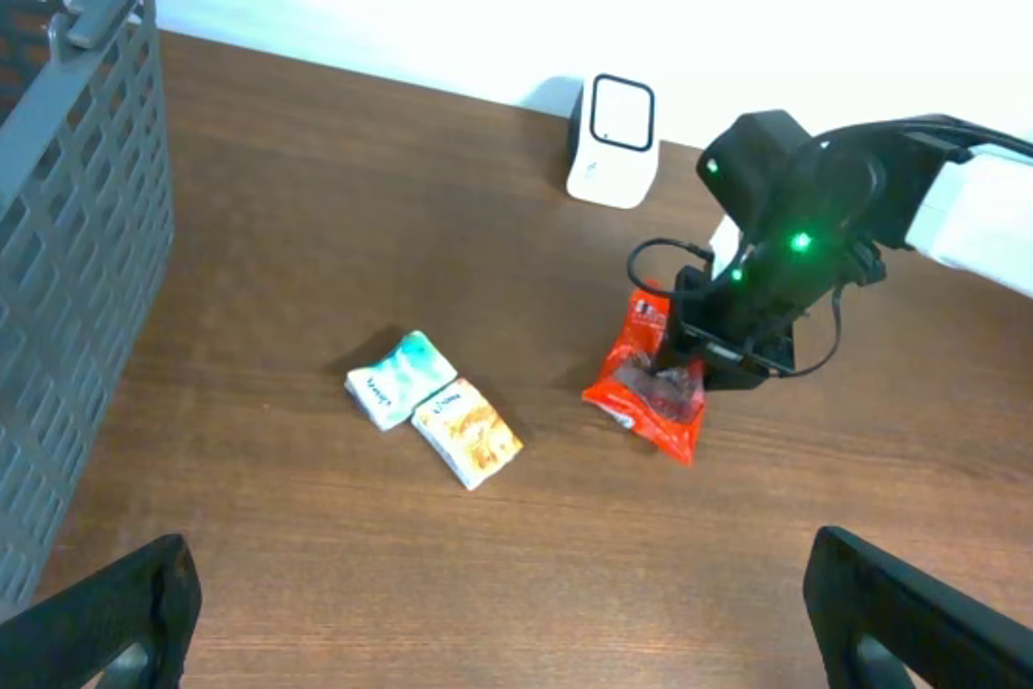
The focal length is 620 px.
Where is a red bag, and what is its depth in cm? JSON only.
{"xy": [651, 400], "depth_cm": 52.2}
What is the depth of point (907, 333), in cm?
72.1
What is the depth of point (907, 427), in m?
0.645
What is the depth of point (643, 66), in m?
0.706
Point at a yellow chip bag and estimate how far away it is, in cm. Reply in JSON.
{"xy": [456, 420], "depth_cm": 48.4}
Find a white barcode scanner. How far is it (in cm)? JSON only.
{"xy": [613, 140], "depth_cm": 65.2}
